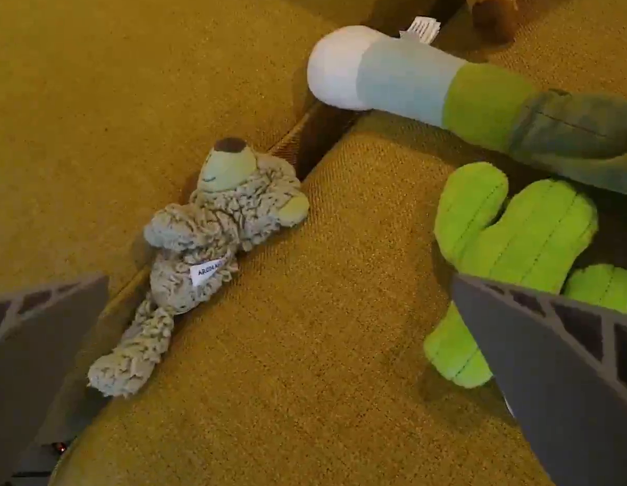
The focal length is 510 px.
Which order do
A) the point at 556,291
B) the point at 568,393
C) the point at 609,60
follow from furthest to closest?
the point at 609,60 → the point at 556,291 → the point at 568,393

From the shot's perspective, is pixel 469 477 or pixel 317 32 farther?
pixel 317 32

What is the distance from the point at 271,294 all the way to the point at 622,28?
0.925 ft

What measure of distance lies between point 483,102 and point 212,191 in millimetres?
153

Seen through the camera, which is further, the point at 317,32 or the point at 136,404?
the point at 317,32

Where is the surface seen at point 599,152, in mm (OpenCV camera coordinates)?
(129, -38, 222)

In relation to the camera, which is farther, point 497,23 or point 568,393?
point 497,23

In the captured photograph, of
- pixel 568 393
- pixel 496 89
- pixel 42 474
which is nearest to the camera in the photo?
pixel 568 393

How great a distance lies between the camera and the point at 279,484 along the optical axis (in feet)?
0.753

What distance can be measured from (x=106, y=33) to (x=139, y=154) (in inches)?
4.72

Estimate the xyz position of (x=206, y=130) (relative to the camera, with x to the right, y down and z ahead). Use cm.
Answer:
(-6.9, -7.1, 32.0)

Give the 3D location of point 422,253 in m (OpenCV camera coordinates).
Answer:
(0.055, 0.006, 0.262)

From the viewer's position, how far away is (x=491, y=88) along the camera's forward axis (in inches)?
9.97

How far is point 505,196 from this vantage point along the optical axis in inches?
9.82

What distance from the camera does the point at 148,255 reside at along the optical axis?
303 mm

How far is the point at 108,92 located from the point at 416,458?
28.3 cm

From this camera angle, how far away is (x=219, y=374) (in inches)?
10.19

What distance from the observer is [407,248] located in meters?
0.265

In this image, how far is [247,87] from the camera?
33.3 centimetres

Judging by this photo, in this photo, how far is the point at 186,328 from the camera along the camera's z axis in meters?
0.280

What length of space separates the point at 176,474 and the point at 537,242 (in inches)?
7.65

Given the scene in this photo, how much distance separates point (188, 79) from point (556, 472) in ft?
1.026

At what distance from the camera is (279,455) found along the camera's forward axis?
234 mm
